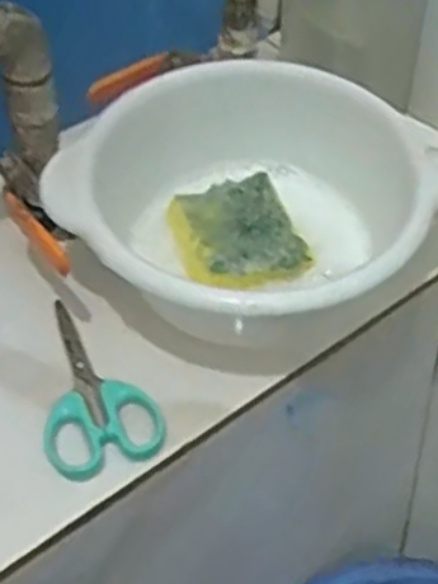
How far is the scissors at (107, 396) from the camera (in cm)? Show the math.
Edges: (54, 310), (166, 432)
True span across the view ≈ 9.3 cm
Span in pixels = √((166 - 54)² + (432 - 310)²) = 166 px
Focal length ≈ 910 px
Depth = focal length × true span / span in pixels = 910 × 9.3 / 166 = 51.0 cm
